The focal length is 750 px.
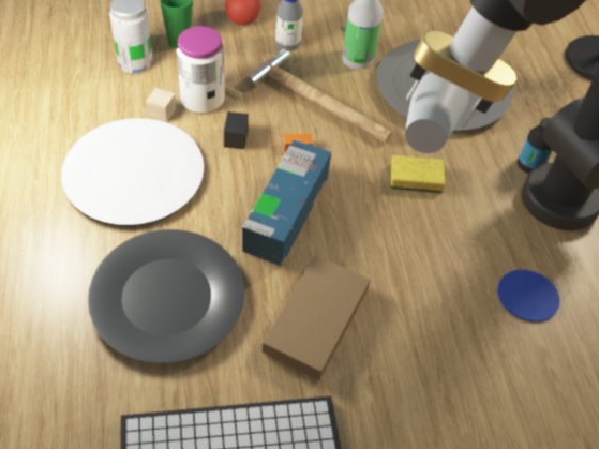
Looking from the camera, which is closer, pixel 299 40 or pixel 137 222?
pixel 137 222

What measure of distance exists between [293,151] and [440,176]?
265 mm

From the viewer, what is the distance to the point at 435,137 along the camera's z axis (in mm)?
960

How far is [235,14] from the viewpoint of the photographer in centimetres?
156.4

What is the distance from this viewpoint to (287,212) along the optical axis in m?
1.22

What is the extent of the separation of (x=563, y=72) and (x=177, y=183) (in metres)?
0.82

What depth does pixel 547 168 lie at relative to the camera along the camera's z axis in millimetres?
1358

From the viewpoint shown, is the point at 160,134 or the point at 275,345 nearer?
the point at 275,345

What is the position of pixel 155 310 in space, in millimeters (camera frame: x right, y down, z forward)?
(-224, 134, 1164)

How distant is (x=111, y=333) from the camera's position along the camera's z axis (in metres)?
1.12

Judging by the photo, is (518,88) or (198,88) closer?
(198,88)

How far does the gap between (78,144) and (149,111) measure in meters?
0.15

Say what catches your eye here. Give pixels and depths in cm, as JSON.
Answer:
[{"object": "keyboard", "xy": [234, 446], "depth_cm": 102.9}, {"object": "plate", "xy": [132, 170], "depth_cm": 133.4}, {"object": "jar", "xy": [200, 69], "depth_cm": 134.7}, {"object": "cup", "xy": [176, 13], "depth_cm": 146.9}]

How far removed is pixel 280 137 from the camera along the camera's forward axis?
141.3 cm

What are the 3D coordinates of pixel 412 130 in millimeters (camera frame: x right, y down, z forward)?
(141, -119, 964)

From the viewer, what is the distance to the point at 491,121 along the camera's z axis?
1447mm

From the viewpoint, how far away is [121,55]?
1.46 m

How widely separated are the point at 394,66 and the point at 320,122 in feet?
0.71
